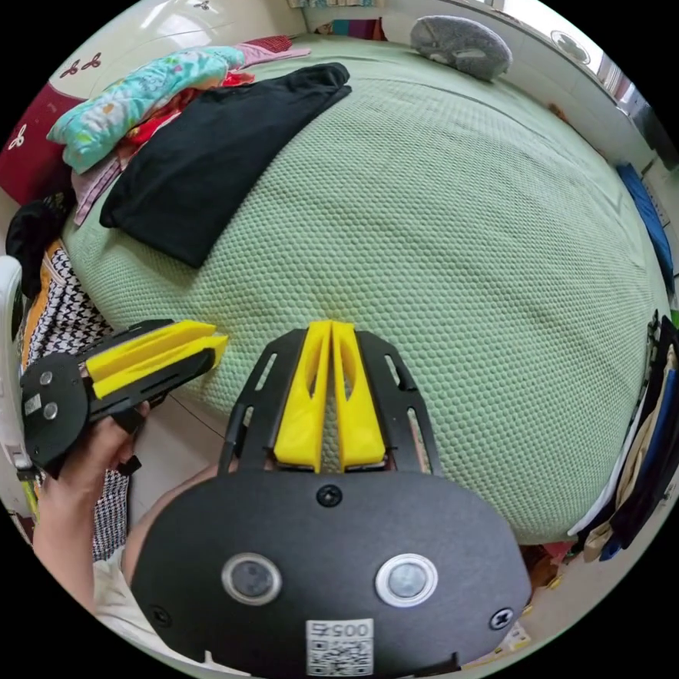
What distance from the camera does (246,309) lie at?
14.5cm

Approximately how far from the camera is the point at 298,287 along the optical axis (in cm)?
14.1

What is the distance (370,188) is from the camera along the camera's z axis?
0.149 meters

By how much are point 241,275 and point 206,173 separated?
15.1cm

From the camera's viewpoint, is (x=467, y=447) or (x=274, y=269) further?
(x=274, y=269)

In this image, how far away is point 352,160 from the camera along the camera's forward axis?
157 mm

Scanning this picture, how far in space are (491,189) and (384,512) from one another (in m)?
0.248

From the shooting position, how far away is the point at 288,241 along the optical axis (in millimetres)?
147

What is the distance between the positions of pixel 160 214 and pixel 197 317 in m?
0.146

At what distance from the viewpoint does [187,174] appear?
0.161m

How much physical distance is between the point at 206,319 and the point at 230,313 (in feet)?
0.077

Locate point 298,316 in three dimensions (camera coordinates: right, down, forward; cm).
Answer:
(-2.7, -1.5, 14.0)

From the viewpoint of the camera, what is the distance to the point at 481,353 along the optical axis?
124 millimetres

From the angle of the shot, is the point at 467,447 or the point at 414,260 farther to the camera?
the point at 414,260

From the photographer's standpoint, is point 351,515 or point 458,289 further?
point 458,289

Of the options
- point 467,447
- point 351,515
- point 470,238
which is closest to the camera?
point 351,515

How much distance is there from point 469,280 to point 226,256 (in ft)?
0.610

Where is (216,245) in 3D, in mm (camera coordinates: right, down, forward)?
(-107, -81, 157)

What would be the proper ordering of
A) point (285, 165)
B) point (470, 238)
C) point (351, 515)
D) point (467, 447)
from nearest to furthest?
1. point (351, 515)
2. point (467, 447)
3. point (470, 238)
4. point (285, 165)

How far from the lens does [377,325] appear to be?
133mm

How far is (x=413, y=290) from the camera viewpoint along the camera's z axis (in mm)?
135

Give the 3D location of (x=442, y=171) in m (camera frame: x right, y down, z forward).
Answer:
(0.097, -0.155, 0.148)

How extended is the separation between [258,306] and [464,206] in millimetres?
183
